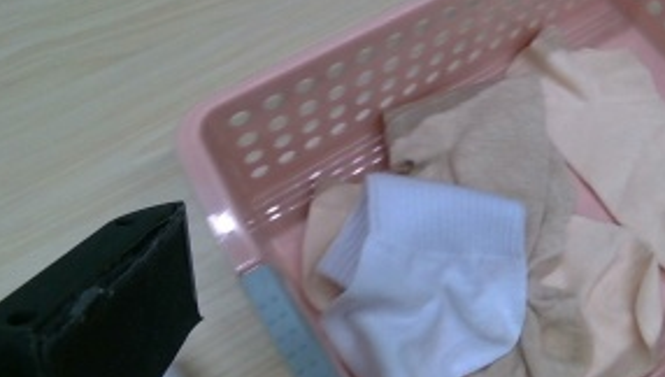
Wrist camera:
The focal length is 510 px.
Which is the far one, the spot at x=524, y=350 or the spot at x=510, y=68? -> spot at x=510, y=68
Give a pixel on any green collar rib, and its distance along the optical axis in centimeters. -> green collar rib not found
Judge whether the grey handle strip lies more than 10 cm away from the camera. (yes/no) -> yes
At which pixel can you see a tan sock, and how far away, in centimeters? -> x=503, y=166, 24.4 cm
